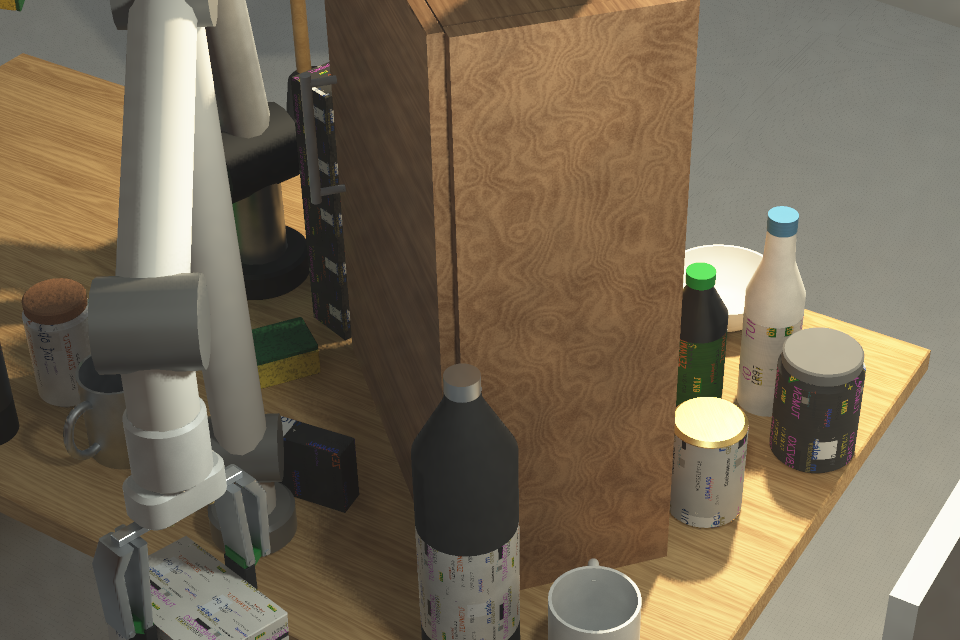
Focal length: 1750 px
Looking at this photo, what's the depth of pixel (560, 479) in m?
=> about 1.56 metres
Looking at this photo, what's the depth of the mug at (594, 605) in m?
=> about 1.54 metres
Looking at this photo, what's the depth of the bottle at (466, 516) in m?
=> about 1.42 metres
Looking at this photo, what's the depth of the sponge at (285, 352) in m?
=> about 1.86 metres
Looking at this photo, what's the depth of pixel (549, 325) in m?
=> about 1.45 metres
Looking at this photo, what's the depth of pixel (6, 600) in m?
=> about 2.82 metres
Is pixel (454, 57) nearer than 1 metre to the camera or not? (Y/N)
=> N
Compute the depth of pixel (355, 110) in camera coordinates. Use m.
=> about 1.62 metres
